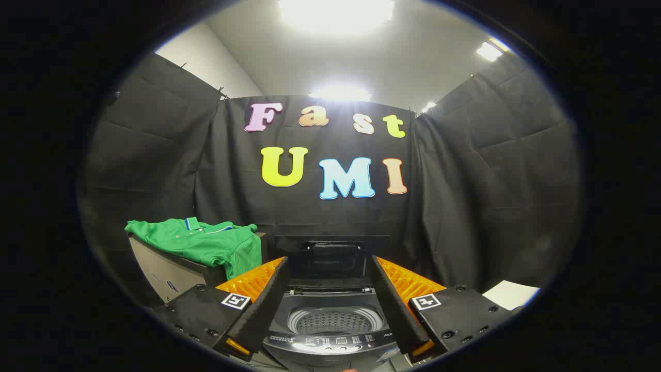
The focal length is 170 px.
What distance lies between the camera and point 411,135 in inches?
51.52

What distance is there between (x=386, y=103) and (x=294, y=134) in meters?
2.45

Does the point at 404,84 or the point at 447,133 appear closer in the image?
the point at 447,133

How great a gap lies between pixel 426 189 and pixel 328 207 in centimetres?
69.2

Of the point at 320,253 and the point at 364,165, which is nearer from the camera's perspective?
the point at 320,253

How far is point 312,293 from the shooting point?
18.00 inches

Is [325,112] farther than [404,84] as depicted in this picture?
No

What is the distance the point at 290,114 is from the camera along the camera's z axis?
1196mm

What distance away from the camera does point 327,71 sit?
2.01 m

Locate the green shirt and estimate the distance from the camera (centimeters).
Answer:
[203,244], 23.5 centimeters

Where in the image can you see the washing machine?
[330, 321]

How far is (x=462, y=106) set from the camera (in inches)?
29.83

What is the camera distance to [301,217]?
3.380 ft

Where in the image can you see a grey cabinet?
(165, 272)

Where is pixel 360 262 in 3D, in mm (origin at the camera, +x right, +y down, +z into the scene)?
(76, 241, 472)

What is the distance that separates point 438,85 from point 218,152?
321.8cm

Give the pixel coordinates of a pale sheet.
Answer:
(512, 294)

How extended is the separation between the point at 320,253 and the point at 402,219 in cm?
84.5

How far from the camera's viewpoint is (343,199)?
108.0cm

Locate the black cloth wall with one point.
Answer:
(496, 196)

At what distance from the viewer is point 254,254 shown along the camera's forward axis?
1.144 ft

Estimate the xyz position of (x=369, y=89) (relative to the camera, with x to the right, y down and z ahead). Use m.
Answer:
(0.585, -2.066, 2.361)
